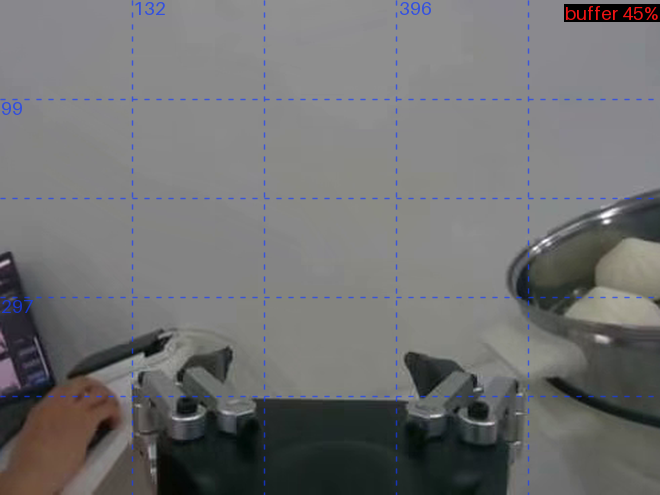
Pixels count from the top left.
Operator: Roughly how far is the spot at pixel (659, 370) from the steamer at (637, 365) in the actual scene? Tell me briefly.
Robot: I'd say 11 millimeters.
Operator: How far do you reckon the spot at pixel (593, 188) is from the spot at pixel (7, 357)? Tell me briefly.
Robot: approx 950 millimeters
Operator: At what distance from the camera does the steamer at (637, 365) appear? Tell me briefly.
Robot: 289 millimeters, roughly.
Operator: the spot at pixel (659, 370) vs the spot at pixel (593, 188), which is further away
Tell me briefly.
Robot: Looks like the spot at pixel (593, 188).
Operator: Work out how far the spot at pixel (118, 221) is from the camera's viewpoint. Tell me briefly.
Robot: 699 millimeters from the camera.
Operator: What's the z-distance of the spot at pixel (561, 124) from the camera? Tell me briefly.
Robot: About 628 millimeters from the camera.
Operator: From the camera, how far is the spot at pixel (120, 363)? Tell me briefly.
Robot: Around 661 millimeters.
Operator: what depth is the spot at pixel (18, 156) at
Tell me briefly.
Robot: Its depth is about 687 millimeters.
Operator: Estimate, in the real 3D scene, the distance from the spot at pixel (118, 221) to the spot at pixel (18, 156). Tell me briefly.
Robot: Best guess: 196 millimeters.
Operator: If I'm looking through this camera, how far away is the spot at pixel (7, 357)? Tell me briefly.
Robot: I'd estimate 700 millimeters.
